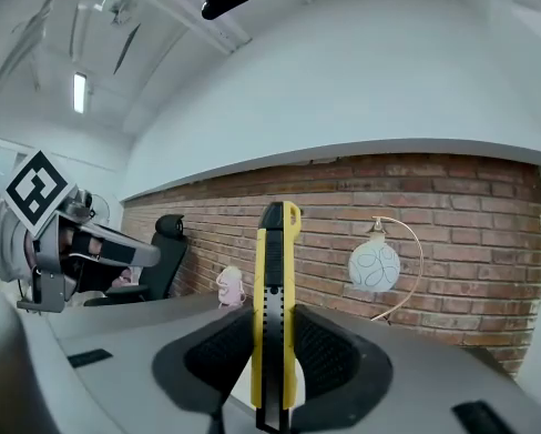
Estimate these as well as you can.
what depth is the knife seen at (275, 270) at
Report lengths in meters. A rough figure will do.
around 0.11 m
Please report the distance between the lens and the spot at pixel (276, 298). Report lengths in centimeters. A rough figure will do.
around 10 cm
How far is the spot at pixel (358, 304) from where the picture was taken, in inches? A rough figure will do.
around 21 in
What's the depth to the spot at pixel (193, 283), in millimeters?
around 1088 mm
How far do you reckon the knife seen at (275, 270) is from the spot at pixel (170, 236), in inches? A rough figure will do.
around 49 in
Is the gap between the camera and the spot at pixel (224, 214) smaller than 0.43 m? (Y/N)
N
